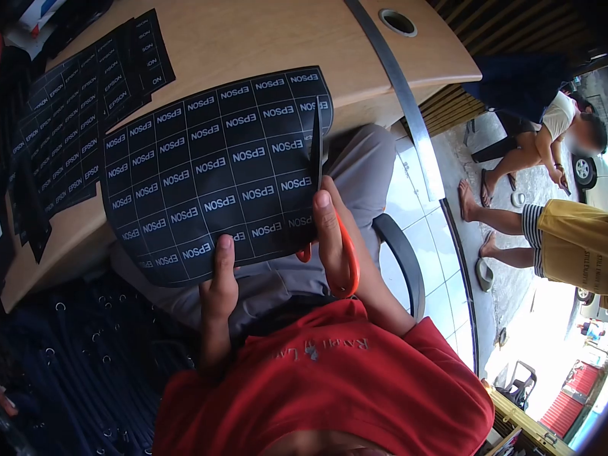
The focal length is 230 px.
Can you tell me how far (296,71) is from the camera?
226 millimetres

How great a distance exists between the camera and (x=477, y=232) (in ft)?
3.78

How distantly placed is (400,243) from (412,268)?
57mm

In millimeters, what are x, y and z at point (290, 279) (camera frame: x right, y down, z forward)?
(-24, 90, 403)

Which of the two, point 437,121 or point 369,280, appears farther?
point 437,121

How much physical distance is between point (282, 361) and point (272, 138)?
26.0 centimetres

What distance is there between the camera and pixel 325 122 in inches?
9.68

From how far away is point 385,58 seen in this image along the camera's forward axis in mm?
238

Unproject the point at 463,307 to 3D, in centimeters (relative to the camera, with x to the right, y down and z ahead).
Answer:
(97.5, 47.5, 111.8)

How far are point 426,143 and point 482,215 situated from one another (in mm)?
1163

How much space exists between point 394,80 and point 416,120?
6.0 centimetres

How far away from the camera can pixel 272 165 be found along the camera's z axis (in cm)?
22.4

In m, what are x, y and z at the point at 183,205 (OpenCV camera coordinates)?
(-0.120, -0.023, 0.212)

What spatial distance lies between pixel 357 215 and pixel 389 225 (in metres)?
0.08

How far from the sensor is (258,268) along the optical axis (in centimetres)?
44.8

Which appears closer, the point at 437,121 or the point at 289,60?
the point at 289,60

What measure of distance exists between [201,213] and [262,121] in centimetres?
11.2

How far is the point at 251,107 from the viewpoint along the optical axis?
218 mm

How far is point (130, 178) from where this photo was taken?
8.19 inches

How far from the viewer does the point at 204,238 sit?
225mm
